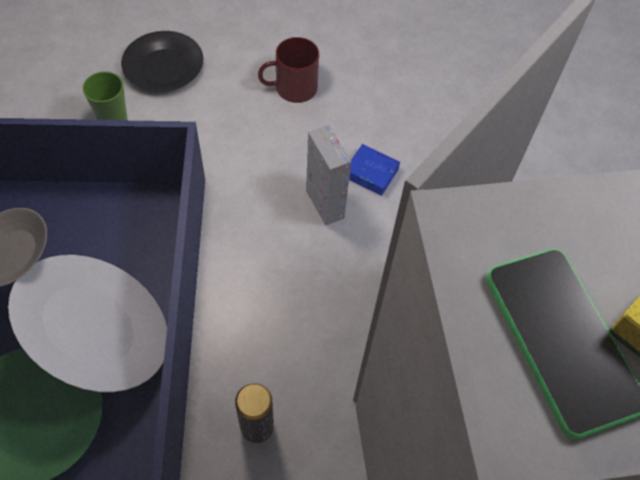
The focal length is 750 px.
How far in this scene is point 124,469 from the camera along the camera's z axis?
44.66 inches

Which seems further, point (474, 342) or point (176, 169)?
point (176, 169)

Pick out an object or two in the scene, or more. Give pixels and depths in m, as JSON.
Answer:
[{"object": "plate", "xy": [88, 323], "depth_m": 1.179}, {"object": "mug", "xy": [294, 79], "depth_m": 1.441}, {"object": "box", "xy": [327, 174], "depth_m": 1.232}, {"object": "cup", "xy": [103, 91], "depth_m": 1.415}]

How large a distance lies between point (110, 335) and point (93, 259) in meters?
0.142

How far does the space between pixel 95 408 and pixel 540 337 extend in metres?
0.794

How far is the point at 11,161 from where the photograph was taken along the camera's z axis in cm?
133.0

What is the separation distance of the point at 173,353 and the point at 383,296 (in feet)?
1.160

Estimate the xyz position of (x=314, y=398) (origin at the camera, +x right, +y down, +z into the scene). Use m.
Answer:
(-0.009, 0.253, 1.202)

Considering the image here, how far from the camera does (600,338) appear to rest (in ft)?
1.918

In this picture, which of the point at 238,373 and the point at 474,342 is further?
the point at 238,373

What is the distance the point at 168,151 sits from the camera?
1307mm

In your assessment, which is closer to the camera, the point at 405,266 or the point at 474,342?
the point at 474,342

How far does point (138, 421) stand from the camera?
1.171 metres

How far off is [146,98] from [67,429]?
0.664 m

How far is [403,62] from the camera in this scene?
1565mm

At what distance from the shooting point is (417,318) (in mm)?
681

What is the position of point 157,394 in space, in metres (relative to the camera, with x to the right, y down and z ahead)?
(-0.257, 0.245, 1.193)

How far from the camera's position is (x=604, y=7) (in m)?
1.667
